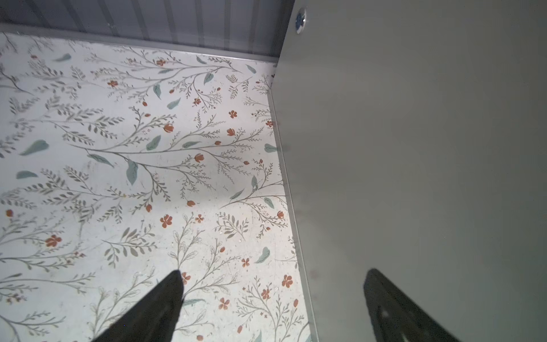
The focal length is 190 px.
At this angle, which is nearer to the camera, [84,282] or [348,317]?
[348,317]

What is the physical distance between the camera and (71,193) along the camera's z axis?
266 millimetres

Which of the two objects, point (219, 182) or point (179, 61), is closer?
point (219, 182)

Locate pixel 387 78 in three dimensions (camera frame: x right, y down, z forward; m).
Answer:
(0.082, -0.062, 0.138)

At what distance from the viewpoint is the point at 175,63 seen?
0.390 m

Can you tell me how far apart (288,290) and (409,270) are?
19.8 cm

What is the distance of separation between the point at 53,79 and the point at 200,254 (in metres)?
0.366

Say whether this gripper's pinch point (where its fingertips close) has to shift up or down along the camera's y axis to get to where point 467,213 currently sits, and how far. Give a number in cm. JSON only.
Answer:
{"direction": "up", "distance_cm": 3.1}

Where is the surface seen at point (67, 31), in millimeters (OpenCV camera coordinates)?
(-386, -245, 360)

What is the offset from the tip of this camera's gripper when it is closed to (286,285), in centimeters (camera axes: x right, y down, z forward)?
(1.9, 10.9, 19.3)

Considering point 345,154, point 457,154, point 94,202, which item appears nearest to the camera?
point 457,154

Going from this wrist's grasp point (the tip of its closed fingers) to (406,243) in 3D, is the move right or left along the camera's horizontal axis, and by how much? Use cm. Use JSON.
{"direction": "right", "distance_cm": 9.2}

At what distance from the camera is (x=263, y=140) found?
374 mm

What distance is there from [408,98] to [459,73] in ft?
0.093

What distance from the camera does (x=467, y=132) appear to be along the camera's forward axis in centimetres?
9.5

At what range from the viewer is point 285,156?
338mm

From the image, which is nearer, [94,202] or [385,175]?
[385,175]

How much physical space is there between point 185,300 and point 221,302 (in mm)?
47

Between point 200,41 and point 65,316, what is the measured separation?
49.3cm

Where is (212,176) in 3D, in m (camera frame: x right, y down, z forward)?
(-0.103, 0.008, 0.322)

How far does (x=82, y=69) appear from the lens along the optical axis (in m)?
0.337

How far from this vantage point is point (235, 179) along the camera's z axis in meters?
0.330

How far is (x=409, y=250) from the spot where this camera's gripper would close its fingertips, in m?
0.100

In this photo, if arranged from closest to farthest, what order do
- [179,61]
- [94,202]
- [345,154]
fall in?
[345,154] → [94,202] → [179,61]

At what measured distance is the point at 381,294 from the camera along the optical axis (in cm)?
8.1

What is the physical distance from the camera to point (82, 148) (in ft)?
0.951

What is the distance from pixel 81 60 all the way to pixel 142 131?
0.174m
